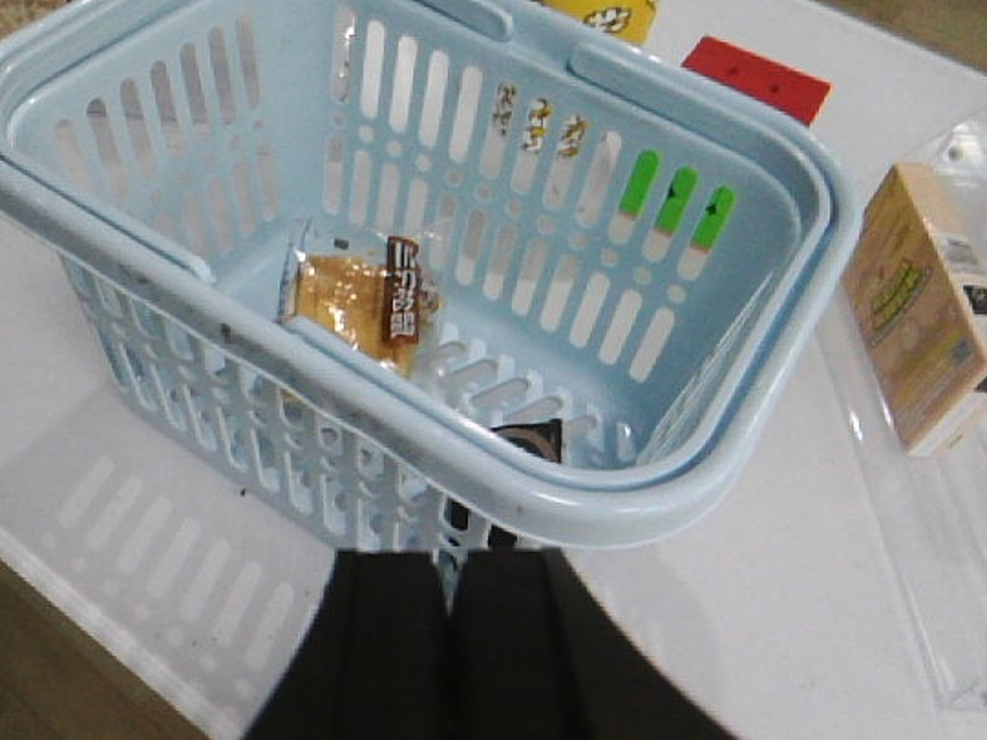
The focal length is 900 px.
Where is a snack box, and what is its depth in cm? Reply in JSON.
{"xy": [940, 337], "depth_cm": 48.4}
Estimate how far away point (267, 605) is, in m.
0.420
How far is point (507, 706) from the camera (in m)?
0.085
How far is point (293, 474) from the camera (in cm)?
40.7
